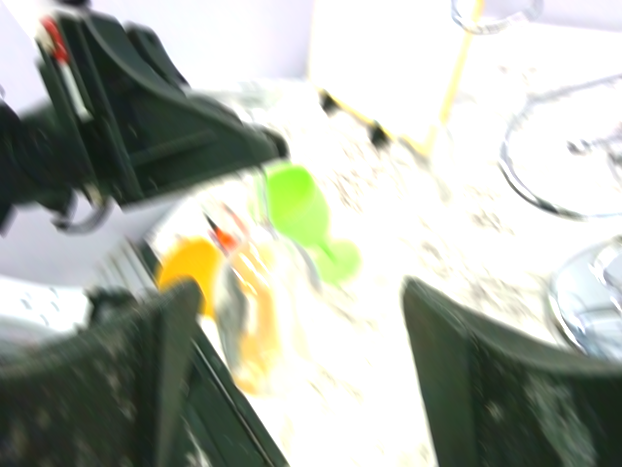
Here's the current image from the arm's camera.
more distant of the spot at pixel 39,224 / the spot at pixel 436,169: the spot at pixel 39,224
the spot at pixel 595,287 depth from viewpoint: 15 inches
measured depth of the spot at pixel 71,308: 19 inches
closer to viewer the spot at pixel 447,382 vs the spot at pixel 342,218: the spot at pixel 447,382
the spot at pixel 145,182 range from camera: 8 inches
